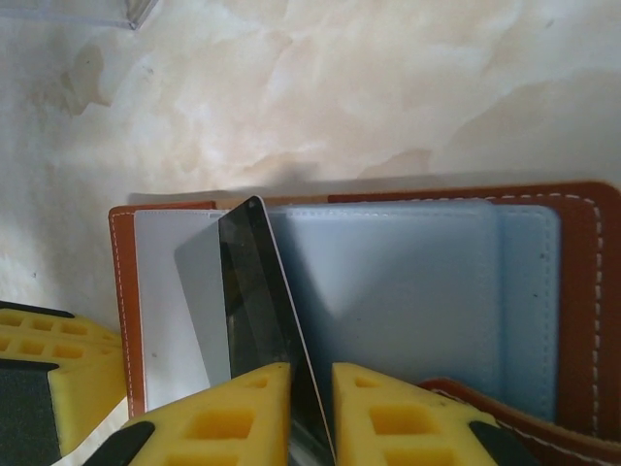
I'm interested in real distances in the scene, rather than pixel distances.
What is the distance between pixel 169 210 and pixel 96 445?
0.159m

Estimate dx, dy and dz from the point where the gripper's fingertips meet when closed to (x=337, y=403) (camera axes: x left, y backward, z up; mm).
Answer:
(-5, 12, 0)

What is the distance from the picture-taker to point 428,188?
8.5 cm

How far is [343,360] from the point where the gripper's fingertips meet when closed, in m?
0.010

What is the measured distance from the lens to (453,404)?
6.9 cm

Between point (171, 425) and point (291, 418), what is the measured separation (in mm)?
47

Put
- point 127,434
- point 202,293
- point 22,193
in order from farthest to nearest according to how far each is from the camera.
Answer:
point 22,193 > point 202,293 > point 127,434

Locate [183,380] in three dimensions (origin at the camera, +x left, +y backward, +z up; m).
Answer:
(0.048, -0.143, -0.054)

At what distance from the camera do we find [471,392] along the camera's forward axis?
0.258ft

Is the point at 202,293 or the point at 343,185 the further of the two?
the point at 202,293

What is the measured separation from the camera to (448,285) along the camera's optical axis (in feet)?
0.266

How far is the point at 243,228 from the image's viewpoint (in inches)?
4.27

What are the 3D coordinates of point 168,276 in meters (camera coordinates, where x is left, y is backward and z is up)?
(0.053, -0.141, -0.014)

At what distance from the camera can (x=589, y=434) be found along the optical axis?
7.1 centimetres

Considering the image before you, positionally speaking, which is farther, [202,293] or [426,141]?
[202,293]

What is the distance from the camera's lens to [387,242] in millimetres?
87

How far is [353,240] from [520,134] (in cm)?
4.1

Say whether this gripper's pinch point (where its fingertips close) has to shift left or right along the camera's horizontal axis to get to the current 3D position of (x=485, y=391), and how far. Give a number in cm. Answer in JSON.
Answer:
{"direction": "right", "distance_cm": 3.6}

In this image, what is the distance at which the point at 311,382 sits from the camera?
0.096m

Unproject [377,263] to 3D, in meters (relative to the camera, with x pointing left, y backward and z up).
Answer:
(-0.016, -0.089, -0.006)

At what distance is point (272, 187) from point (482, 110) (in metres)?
0.059

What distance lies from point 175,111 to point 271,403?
105 millimetres

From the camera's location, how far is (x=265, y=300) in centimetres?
10.5

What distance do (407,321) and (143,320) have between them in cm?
11.3

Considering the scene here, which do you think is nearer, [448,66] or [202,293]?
[448,66]

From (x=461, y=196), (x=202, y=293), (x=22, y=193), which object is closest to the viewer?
(x=461, y=196)

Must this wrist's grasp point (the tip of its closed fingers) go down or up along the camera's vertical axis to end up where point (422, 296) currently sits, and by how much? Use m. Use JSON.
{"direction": "up", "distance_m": 0.022}
